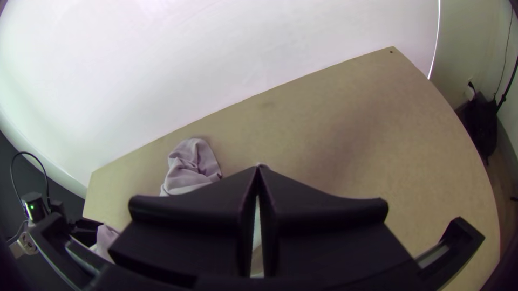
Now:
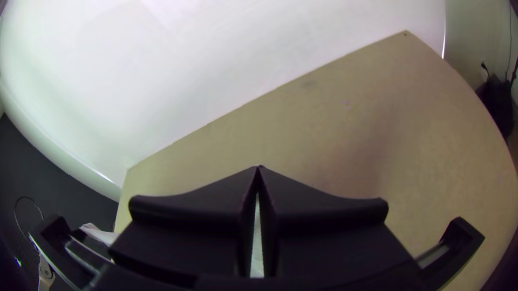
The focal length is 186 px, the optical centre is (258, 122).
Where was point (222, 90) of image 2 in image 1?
[175, 102]
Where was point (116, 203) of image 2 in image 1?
[83, 200]
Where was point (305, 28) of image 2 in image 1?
[271, 38]
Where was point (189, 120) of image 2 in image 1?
[144, 131]
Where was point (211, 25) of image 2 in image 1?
[162, 30]
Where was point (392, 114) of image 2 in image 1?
[363, 157]
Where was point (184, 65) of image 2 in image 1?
[136, 74]
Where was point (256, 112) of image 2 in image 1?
[208, 132]
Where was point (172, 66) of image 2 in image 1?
[123, 74]
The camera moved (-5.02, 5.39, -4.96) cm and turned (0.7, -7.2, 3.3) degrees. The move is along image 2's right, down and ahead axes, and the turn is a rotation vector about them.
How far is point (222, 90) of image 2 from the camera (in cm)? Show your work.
In image 1: (175, 102)
Lens distortion: too large to triangulate
Depth by eye ≈ 47.6 cm
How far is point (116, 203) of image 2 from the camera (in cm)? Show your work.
In image 1: (83, 200)
Lens distortion: too large to triangulate
Depth by eye ≈ 123.8 cm
